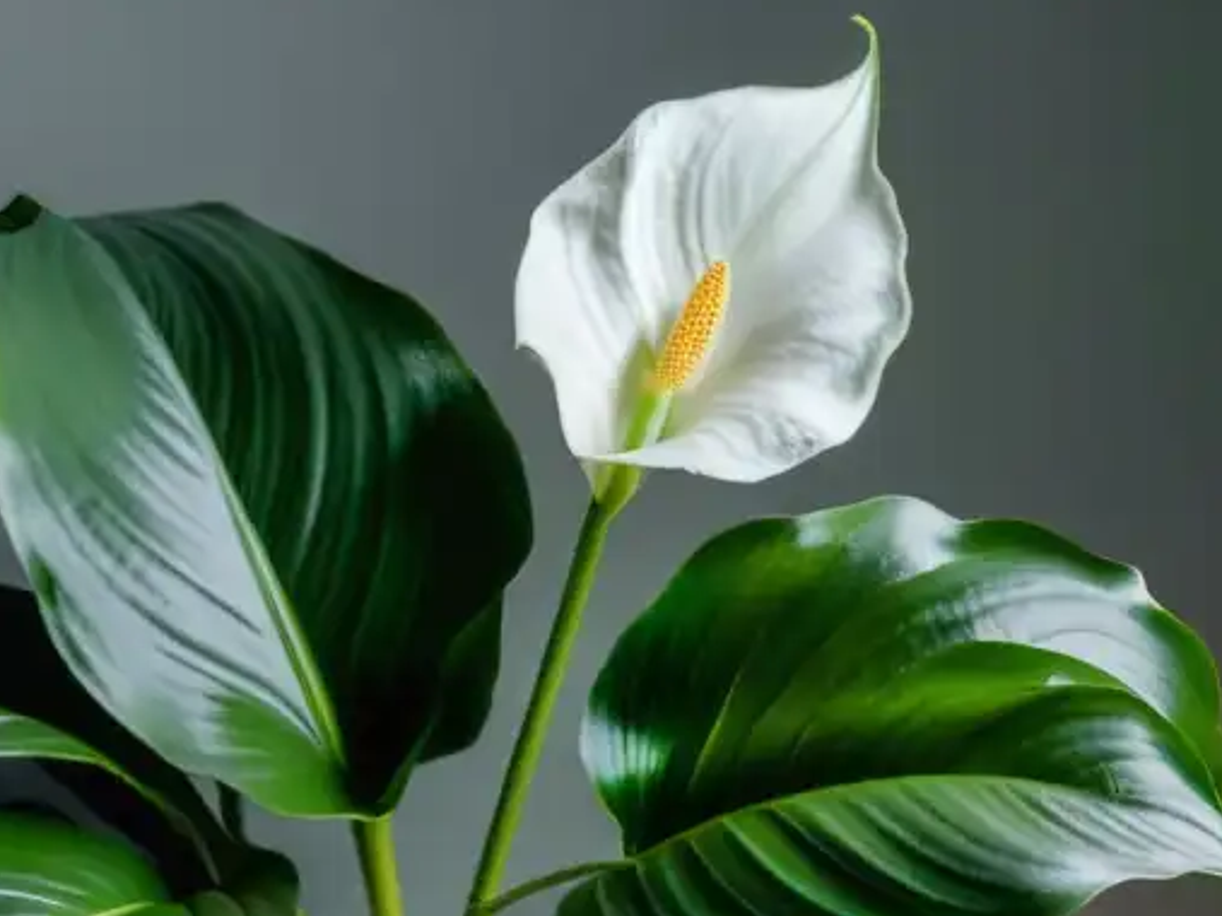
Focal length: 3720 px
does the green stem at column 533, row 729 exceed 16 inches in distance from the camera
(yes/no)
yes
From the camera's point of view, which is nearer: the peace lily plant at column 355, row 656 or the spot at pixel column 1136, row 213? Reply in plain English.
Looking at the peace lily plant at column 355, row 656 and the spot at pixel column 1136, row 213, the camera sits closer to the peace lily plant at column 355, row 656.
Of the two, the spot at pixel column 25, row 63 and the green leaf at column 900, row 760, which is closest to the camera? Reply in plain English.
Weighing the spot at pixel column 25, row 63 against the green leaf at column 900, row 760 for camera distance, the nearer is the green leaf at column 900, row 760.
